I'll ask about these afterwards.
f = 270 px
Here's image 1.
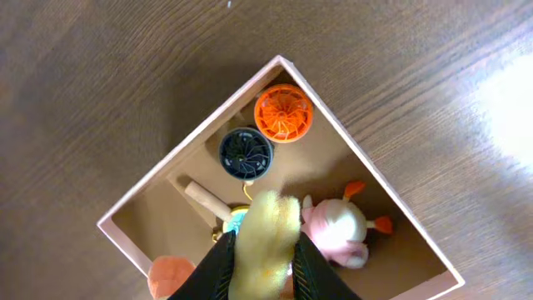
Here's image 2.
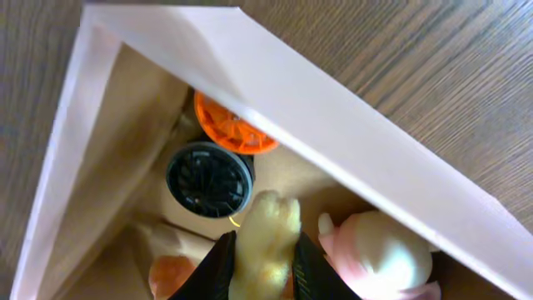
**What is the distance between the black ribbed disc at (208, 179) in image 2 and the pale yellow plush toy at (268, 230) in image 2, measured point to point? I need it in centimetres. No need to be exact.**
7 cm

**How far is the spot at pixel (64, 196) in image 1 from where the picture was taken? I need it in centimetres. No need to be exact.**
33 cm

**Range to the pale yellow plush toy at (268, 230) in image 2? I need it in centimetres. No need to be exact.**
9 cm

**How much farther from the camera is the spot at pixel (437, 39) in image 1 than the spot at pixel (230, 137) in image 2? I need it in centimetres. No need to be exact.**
9 cm

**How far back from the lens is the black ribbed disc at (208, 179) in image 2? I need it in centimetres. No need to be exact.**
15 cm

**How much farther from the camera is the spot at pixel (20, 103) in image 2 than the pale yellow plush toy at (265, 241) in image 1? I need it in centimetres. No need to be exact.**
10 cm

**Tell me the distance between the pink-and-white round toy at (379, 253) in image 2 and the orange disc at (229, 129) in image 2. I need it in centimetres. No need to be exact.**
10 cm

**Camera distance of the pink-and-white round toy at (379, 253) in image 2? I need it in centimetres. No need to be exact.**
14 cm

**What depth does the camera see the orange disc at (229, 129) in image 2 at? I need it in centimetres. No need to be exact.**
13 cm

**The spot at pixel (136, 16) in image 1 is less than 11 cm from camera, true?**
no

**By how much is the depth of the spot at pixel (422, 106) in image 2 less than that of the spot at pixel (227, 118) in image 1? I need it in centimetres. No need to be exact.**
12 cm

